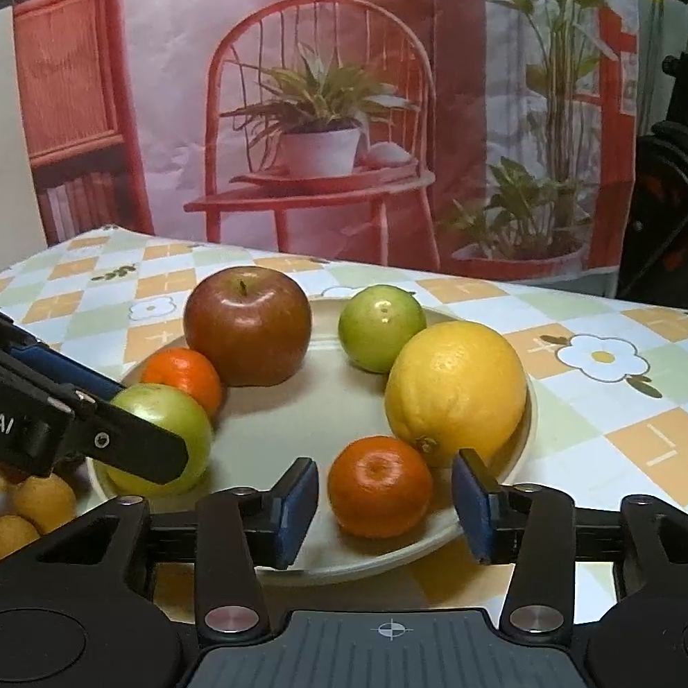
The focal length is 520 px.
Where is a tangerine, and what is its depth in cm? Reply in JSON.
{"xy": [380, 483], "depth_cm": 16.8}
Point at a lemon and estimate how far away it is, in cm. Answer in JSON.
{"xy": [457, 388], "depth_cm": 18.3}
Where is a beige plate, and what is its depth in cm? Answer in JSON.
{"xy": [330, 404], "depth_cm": 25.0}
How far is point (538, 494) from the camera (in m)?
0.099
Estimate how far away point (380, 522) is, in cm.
16.6
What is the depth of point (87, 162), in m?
0.736
